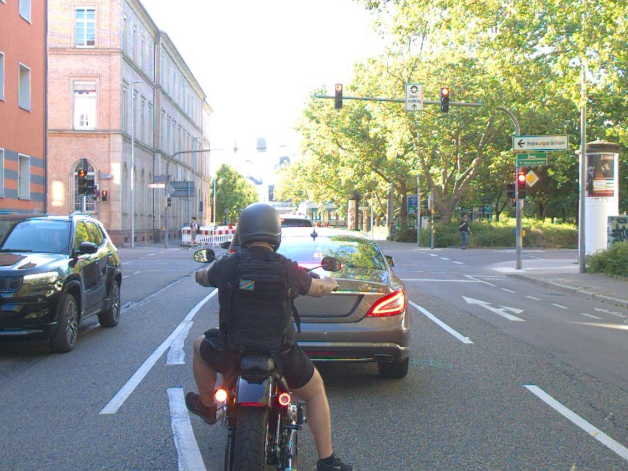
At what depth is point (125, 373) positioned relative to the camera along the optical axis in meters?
9.13

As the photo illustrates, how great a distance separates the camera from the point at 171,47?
210 ft

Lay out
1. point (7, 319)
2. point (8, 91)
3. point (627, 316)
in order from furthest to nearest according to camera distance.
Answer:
point (8, 91) > point (627, 316) > point (7, 319)

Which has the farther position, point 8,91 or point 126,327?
point 8,91

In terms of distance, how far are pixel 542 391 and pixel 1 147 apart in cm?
2159

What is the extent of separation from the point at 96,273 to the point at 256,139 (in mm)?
40003

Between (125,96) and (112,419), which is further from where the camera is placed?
(125,96)

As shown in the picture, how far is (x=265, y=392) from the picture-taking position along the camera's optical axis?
175 inches

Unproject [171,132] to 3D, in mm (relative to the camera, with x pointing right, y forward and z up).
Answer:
(-10684, 66811, 7374)

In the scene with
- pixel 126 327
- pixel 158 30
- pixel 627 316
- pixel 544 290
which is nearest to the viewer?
pixel 126 327

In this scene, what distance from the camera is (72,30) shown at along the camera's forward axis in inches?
1882

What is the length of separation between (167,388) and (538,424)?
133 inches

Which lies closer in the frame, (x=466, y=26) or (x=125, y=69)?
(x=466, y=26)

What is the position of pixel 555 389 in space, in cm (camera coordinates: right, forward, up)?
(227, 850, -138)

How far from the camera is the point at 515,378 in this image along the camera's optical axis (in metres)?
8.97

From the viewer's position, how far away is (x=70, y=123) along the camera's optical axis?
47.9 m

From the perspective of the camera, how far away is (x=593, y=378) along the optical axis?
9210 mm

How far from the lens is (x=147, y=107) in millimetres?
57514

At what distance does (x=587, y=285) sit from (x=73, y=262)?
14.4m

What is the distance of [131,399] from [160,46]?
54.9m

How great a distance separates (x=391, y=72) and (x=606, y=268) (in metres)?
29.1

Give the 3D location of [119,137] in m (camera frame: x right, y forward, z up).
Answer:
(-10.46, 47.91, 5.02)

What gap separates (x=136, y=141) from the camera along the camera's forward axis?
52.2 metres
